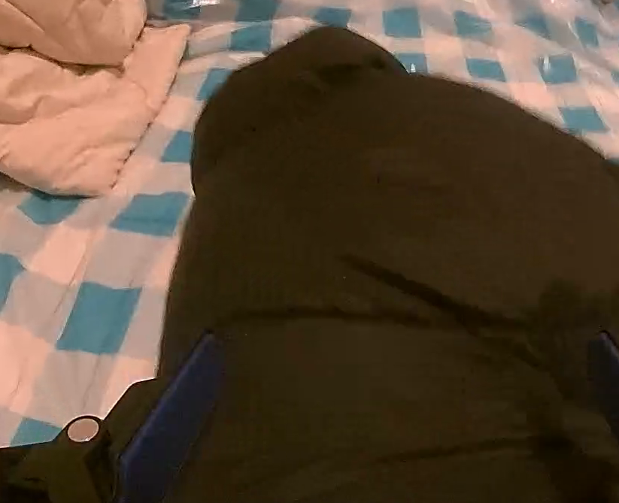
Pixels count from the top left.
How far away from the viewer does the surface at (523, 43) sit? Report lengths in inches. Digits only. -> 23
What distance is the surface at (71, 146) from the camera at? Report lengths in inches. Digits only. -> 15
Please tell me the depth of the surface at (103, 94) as seen from the camera. Report lengths in inches. Digits only. -> 17
The surface at (568, 44) is further than the surface at (49, 419) by how much? Report lengths in inches. Digits only. -> 13
What's the distance from my viewpoint to the surface at (32, 232)? Report lengths in inches. Digits only. -> 13
depth of the surface at (31, 390)
Report lengths in inches. Digits only. -> 9
Give an estimate of the distance between the surface at (71, 146) and the surface at (103, 94). Report lengths in inches. Digits only. -> 4
Any idea how far the surface at (32, 232) is from the surface at (31, 390)? Report lengths in inches. Digits only. -> 6
